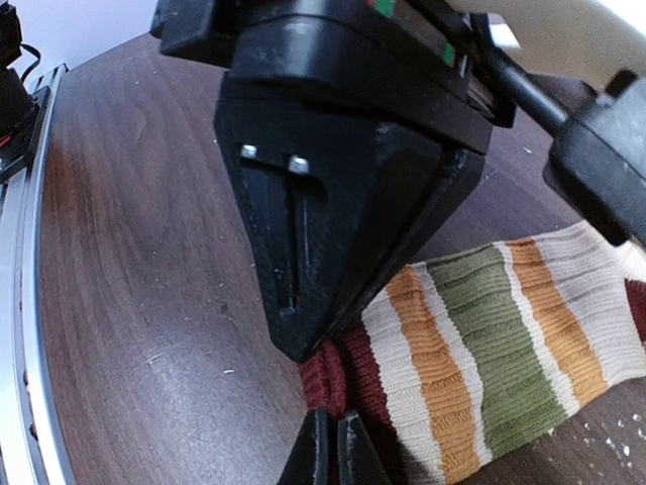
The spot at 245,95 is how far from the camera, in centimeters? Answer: About 7.9 cm from the camera.
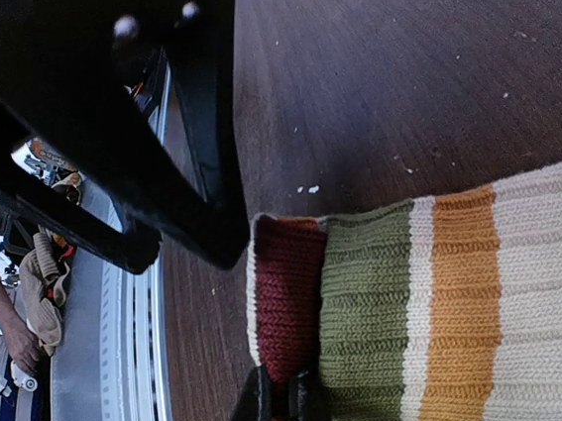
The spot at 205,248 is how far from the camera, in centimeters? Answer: About 7.9 cm from the camera.
